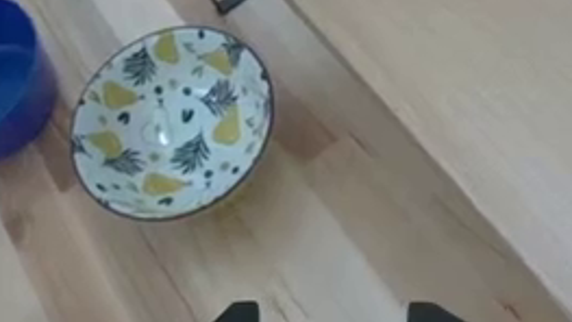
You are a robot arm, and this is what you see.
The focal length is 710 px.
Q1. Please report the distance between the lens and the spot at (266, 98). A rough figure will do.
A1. ~39 cm

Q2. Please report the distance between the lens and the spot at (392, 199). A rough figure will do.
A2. ~40 cm

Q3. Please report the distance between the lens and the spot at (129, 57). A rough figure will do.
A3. ~42 cm

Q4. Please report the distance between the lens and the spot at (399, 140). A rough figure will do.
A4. ~42 cm

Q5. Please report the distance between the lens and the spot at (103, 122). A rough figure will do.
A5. ~42 cm

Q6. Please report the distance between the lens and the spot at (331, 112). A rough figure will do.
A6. ~44 cm

